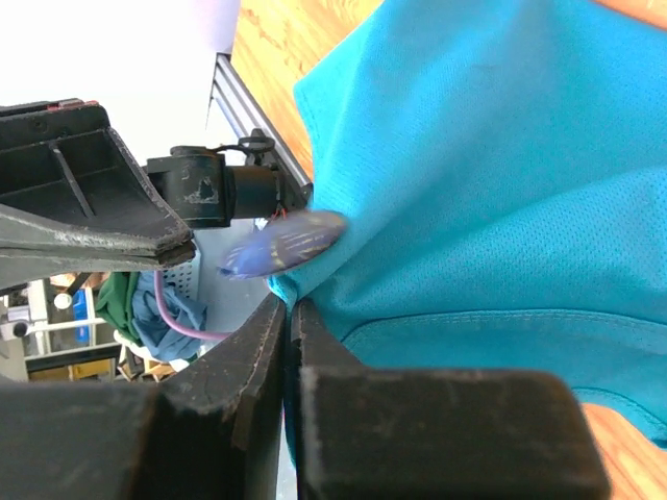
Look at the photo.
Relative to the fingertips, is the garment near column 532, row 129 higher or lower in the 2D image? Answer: higher
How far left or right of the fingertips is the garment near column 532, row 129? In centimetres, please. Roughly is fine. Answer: 10 cm to the right
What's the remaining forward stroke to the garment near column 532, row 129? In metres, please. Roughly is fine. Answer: 0.07 m
